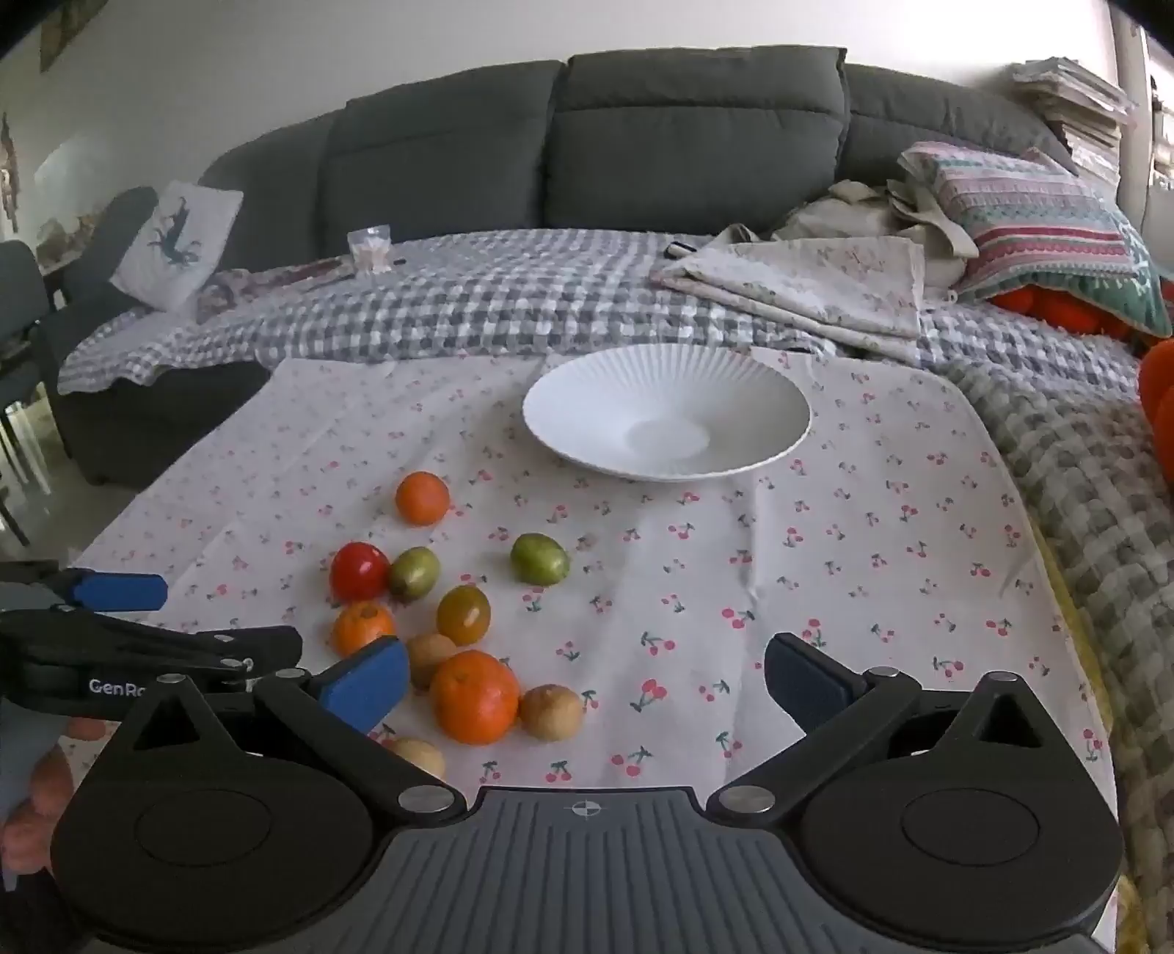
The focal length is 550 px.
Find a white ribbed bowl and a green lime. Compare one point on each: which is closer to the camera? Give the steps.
White ribbed bowl: at (642, 412), depth ≈ 45.5 cm
Green lime: at (540, 561), depth ≈ 30.5 cm
Compare the depths: 30.5 < 45.5
Closer: green lime
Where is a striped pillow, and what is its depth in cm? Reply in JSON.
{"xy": [1025, 240], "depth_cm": 45.3}
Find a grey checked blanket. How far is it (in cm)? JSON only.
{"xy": [1054, 398], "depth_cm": 33.1}
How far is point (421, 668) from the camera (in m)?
0.252
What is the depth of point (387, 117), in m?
1.011
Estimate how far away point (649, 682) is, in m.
0.254
